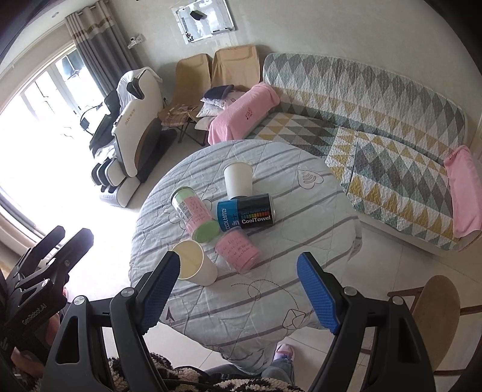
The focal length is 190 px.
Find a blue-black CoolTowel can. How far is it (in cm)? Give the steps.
Position in the image: (251, 211)
Endpoints: (217, 216), (274, 208)
Span in pixels = √((274 - 217)² + (216 - 208)²) = 58 px
Real span ≈ 11.0 cm
Distance = focal length · real span / span in pixels = 190 · 11.0 / 58 = 36.0 cm
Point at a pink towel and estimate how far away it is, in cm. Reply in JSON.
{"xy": [233, 124], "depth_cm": 97.9}
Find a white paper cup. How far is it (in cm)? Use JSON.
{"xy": [191, 264], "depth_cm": 31.9}
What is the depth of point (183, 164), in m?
0.578
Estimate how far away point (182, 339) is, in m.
0.880
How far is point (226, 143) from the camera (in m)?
0.582
